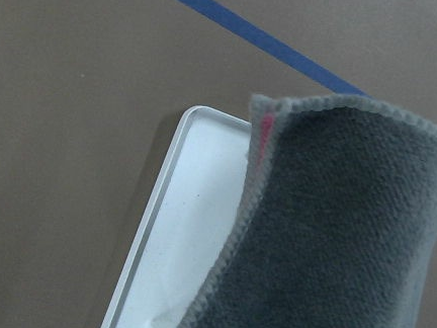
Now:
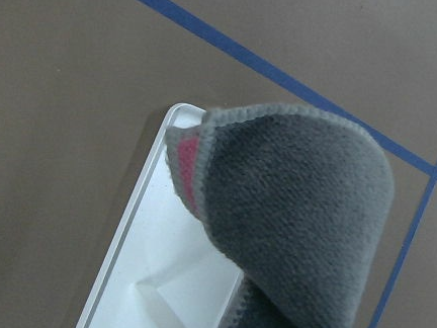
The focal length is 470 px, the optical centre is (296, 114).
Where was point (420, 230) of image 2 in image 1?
out of view
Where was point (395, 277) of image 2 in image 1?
out of view
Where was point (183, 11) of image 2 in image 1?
[219, 6]
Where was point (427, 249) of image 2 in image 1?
out of view
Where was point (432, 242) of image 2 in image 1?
out of view
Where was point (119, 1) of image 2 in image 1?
out of view
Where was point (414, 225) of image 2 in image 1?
out of view
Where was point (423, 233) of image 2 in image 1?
out of view
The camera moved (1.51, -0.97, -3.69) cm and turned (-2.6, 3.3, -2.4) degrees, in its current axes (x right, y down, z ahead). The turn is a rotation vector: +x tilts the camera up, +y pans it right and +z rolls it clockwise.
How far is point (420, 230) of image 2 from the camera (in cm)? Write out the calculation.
Same point in image 1: out of view, so can't triangulate
Depth ≈ 45.2 cm
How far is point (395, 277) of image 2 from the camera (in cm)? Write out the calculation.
Same point in image 1: out of view, so can't triangulate
Depth ≈ 44.2 cm
